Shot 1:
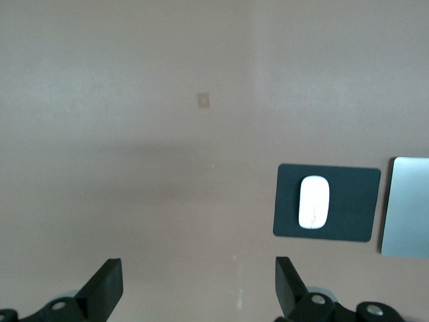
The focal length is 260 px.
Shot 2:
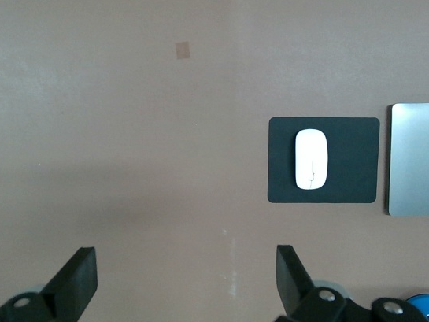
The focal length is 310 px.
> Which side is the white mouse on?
Right
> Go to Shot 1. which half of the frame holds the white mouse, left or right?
Right
